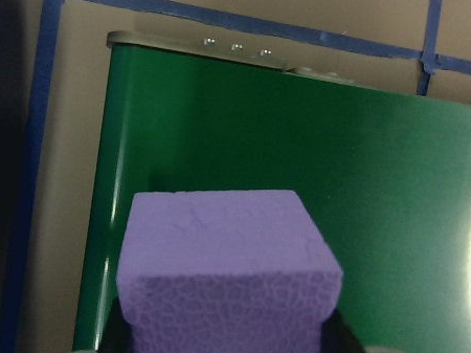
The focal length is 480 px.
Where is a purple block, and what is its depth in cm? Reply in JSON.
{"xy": [229, 276], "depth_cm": 13.1}
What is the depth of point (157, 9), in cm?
28.1
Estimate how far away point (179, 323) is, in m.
0.133
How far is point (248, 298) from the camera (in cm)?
13.2
